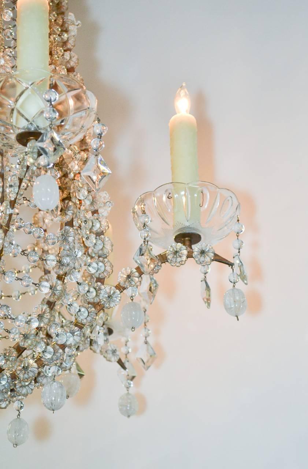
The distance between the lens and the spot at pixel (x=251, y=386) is 93.4 cm.
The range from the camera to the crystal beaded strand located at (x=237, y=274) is 82.3 cm.
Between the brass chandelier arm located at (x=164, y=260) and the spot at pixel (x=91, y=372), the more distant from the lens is the spot at pixel (x=91, y=372).
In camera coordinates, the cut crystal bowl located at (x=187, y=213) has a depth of 83.4 cm.
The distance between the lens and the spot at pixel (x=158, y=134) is 105.0 cm.
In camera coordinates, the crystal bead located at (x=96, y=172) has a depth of 76.0 cm.
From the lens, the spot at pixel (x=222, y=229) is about 85.1 cm away.
